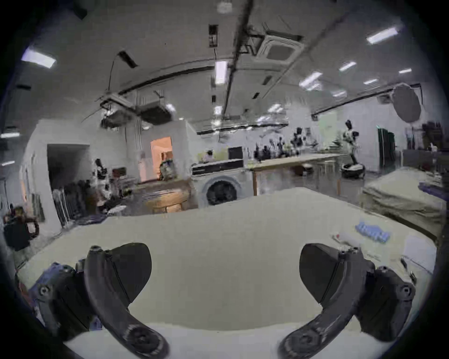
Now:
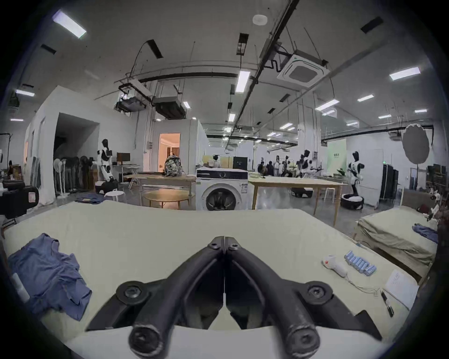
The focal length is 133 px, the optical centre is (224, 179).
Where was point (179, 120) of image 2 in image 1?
[166, 124]
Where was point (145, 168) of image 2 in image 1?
[143, 178]
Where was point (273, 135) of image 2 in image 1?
[263, 120]
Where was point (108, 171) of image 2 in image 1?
[107, 189]
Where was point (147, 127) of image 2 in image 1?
[137, 138]
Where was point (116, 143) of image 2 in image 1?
[109, 160]
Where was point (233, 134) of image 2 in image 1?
[223, 126]
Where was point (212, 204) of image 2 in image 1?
[213, 199]
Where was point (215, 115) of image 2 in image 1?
[201, 111]
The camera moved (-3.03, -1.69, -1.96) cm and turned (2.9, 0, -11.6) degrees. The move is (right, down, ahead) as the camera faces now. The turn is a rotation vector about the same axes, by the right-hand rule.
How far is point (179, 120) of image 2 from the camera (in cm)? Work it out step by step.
Same point in image 1: (166, 124)
Lens distortion: too large to triangulate
Depth by eye: about 591.6 cm
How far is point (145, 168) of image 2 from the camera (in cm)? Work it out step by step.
Same point in image 1: (143, 178)
Lens distortion: too large to triangulate
Depth by eye: about 552.3 cm
